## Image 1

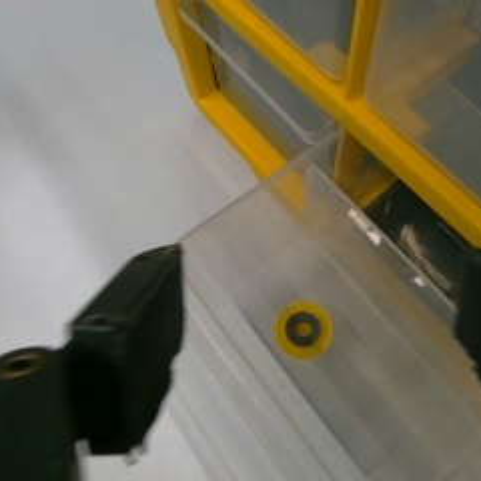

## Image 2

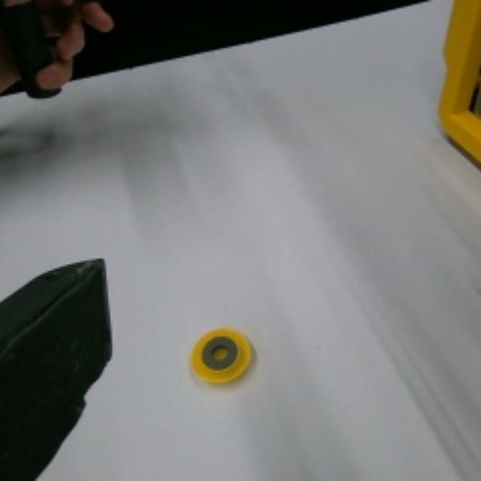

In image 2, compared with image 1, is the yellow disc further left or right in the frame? left
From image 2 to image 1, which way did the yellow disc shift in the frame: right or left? right
